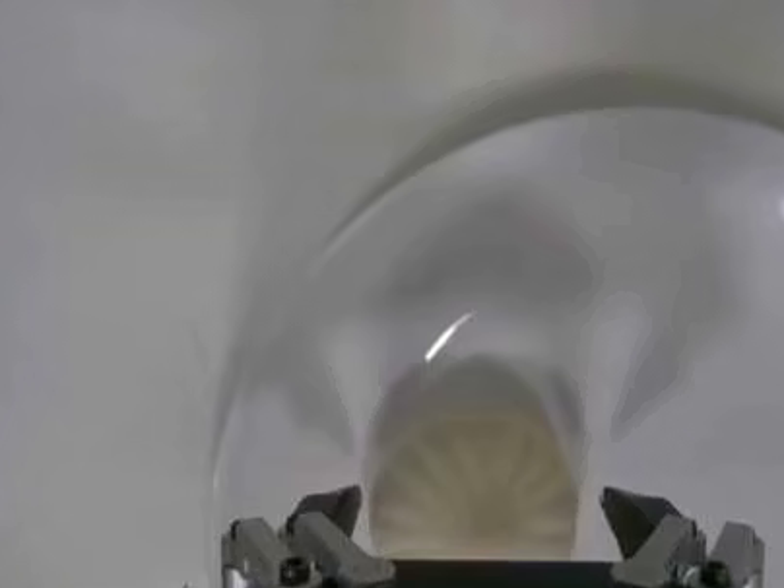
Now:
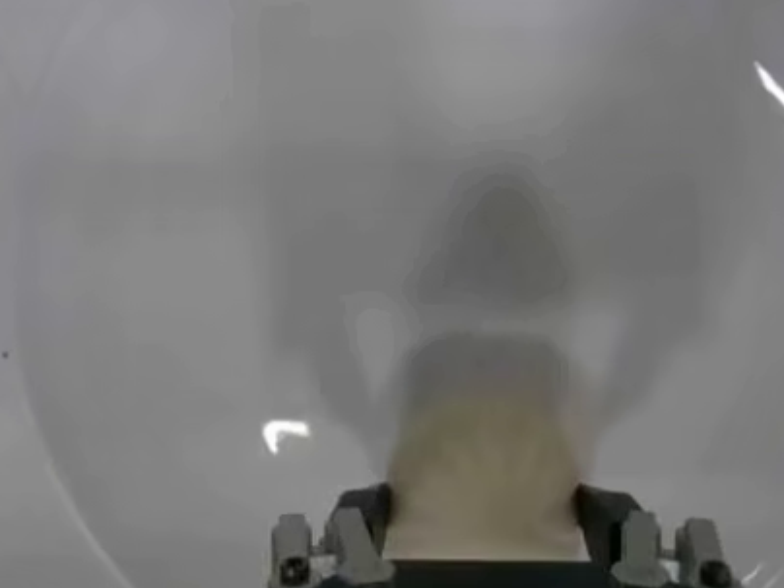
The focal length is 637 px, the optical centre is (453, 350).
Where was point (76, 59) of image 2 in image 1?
[262, 316]
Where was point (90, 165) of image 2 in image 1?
[275, 415]
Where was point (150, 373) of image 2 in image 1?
out of view
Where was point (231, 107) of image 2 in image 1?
[408, 358]
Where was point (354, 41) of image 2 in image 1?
[523, 293]
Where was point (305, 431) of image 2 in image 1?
out of view
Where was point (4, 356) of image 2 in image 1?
out of view
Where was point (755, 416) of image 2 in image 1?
out of view
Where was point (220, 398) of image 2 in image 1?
out of view
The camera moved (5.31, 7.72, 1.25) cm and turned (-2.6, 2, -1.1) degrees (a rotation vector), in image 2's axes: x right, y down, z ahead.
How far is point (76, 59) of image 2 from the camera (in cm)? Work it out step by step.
Match in image 1: (262, 316)
Lens distortion: small
Without the rotation = (262, 316) rotated by (2.6, -2, 1.1) degrees = (238, 282)
Parallax in y = 282 - 59 = 223 px
Pixels from centre = 282 - 350 = -68 px
Depth = (focal length * move down - pixels from centre * move ahead) / parallax = (637 * 7.72 - (-68) * 1.25) / 223 = (4917.64 - (-85)) / 223 = 5002.64 / 223 = 22.4 cm
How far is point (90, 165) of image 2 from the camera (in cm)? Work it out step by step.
Match in image 1: (275, 415)
Lens distortion: small
Without the rotation = (275, 415) rotated by (2.6, -2, 1.1) degrees = (250, 383)
Parallax in y = 383 - 165 = 218 px
Pixels from centre = 383 - 350 = 33 px
Depth = (focal length * move down - pixels from centre * move ahead) / parallax = (637 * 7.72 - 33 * 1.25) / 218 = (4917.64 - 41.25) / 218 = 4876.39 / 218 = 22.4 cm
